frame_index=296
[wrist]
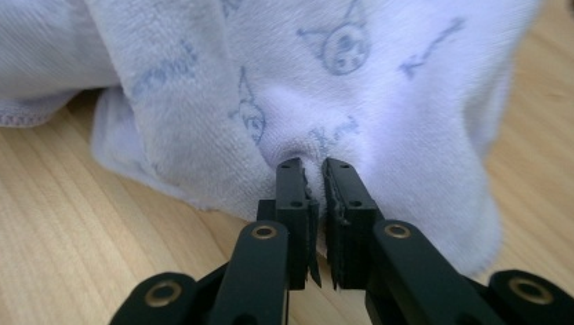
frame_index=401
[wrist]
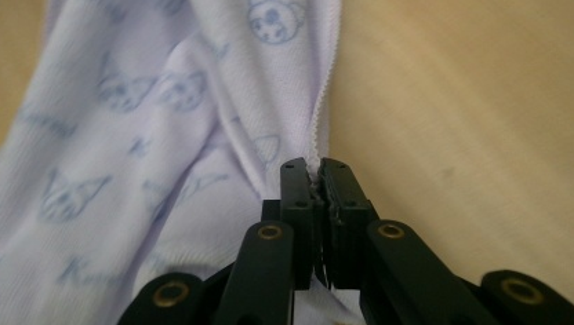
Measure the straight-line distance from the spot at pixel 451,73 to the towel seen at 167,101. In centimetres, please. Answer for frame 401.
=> 15.1
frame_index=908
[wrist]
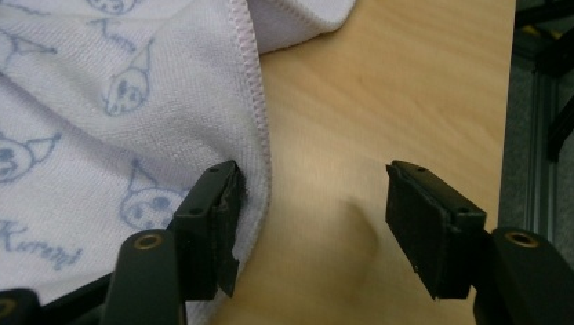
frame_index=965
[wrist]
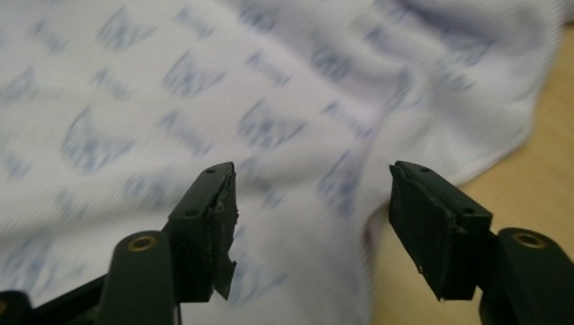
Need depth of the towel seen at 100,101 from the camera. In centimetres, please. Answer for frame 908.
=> 9.8
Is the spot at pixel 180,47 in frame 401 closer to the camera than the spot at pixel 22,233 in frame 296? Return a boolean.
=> false
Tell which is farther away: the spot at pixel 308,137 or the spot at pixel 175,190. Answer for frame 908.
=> spot at pixel 308,137
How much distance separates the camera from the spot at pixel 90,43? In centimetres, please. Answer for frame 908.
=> 10.5
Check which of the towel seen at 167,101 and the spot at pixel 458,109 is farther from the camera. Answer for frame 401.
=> spot at pixel 458,109
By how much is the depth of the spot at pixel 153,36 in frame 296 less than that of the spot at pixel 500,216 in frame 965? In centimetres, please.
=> 6.7
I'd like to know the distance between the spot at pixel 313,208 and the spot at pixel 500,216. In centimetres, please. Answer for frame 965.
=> 9.0
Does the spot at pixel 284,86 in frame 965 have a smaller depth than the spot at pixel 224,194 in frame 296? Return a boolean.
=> false
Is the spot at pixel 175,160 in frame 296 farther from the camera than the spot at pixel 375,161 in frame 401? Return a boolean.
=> false
